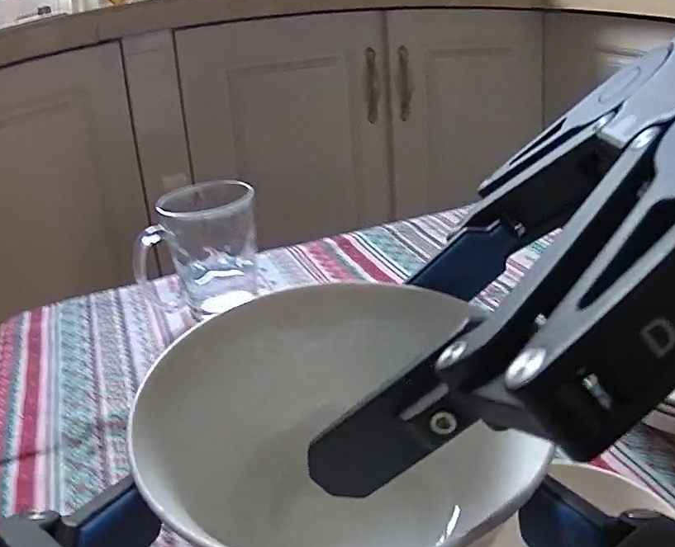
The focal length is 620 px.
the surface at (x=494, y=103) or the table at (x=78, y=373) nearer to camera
table at (x=78, y=373)
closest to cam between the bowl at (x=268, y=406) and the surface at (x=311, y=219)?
bowl at (x=268, y=406)
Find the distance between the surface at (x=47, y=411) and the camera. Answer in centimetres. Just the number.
39.6
